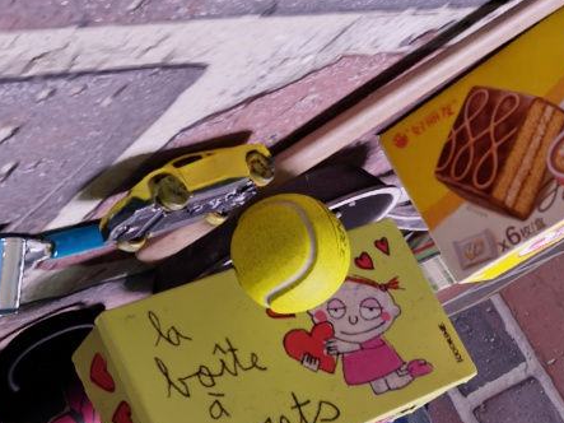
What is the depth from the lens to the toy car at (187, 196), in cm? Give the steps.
Edge pixels: (100, 224), (273, 162)
Physical size across the view ≈ 9.0 cm
Size in pixels = sqrt((273 - 100)^2 + (224 - 162)^2) = 184 px
Focal length ≈ 1170 px
Depth = focal length * physical size / size in pixels = 1170 * 9.0 / 184 = 57.2 cm
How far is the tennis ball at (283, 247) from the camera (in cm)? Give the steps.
Edge pixels: (230, 256), (352, 256)
Physical size across the view ≈ 6.7 cm
Size in pixels = 352 - 230 = 122 px
Depth = focal length * physical size / size in pixels = 1170 * 6.7 / 122 = 64.3 cm
